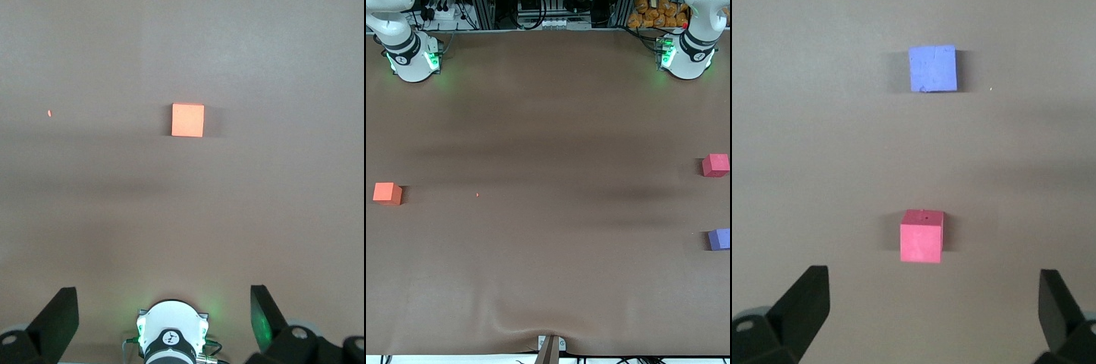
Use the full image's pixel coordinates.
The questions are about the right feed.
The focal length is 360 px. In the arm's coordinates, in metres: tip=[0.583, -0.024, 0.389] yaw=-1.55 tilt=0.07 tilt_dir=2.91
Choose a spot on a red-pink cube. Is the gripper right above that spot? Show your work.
Red-pink cube: at (922, 236)
Where the gripper would land: (955, 154)
Offset right in the picture ≈ -0.047 m
Offset up in the picture ≈ -0.112 m
Picture right, in the arm's axes = (cos(yaw), sin(yaw)) = (cos(-1.55), sin(-1.55)) = (0.021, -1.000)
Picture up, in the arm's axes = (-sin(yaw), cos(yaw)) = (1.000, 0.021)
Move = offset right × picture right + offset up × picture up = -0.047 × (0.021, -1.000) + (-0.112) × (1.000, 0.021) = (-0.113, 0.045) m
New position = tip + move = (0.583, -0.024) + (-0.113, 0.045) = (0.470, 0.021) m
Length of the move = √((-0.113)² + 0.045²) = 0.122 m
Lined up (within 0.02 m)? 0.122 ≥ 0.02, so no
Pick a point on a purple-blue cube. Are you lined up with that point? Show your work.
Purple-blue cube: at (934, 69)
Where the gripper would land: (955, 154)
Offset right in the picture ≈ -0.023 m
Offset up in the picture ≈ 0.125 m
Picture right, in the arm's axes = (cos(yaw), sin(yaw)) = (cos(-1.55), sin(-1.55)) = (0.021, -1.000)
Picture up, in the arm's axes = (-sin(yaw), cos(yaw)) = (1.000, 0.021)
Move = offset right × picture right + offset up × picture up = -0.023 × (0.021, -1.000) + 0.125 × (1.000, 0.021) = (0.125, 0.026) m
New position = tip + move = (0.583, -0.024) + (0.125, 0.026) = (0.708, 0.002) m
Length of the move = √(0.125² + 0.026²) = 0.128 m
Lined up (within 0.02 m)? 0.128 ≥ 0.02, so no
